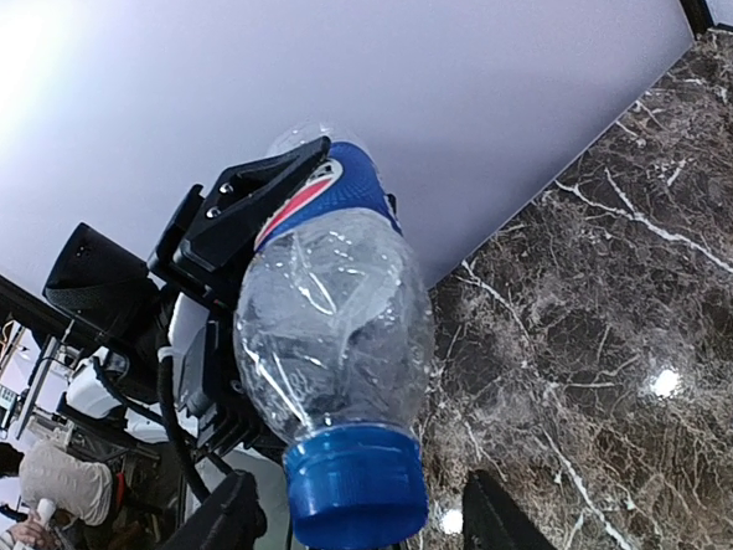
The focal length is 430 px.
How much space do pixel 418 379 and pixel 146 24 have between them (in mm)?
460

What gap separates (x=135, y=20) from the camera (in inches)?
13.82

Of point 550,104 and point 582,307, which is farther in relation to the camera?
point 550,104

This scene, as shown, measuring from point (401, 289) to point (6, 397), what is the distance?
3.438m

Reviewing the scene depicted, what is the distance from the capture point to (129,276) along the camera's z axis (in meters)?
0.227

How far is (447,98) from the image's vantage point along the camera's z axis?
1.538 feet

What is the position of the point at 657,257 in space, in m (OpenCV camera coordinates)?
(0.280, -0.017, 0.343)

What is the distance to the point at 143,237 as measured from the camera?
504 mm

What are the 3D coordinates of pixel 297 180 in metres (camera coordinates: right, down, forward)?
(-0.030, -0.040, 0.178)

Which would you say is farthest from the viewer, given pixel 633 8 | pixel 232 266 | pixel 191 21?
pixel 633 8

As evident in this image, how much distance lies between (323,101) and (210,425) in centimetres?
39.5

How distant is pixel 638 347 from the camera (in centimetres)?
31.9

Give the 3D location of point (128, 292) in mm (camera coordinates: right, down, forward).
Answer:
(-146, 11, 233)

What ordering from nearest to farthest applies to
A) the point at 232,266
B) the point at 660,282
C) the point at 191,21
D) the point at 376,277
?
1. the point at 376,277
2. the point at 232,266
3. the point at 660,282
4. the point at 191,21

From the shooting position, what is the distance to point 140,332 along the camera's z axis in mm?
249

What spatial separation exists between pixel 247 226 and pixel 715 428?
0.351 m

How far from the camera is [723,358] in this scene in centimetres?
25.3

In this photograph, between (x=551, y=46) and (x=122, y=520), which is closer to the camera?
(x=551, y=46)

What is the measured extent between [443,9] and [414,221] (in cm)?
27.4

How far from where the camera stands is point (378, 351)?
9.8 centimetres

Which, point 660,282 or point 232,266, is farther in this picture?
point 660,282

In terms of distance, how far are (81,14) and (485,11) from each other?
45.5cm

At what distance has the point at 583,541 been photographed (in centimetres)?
26.3
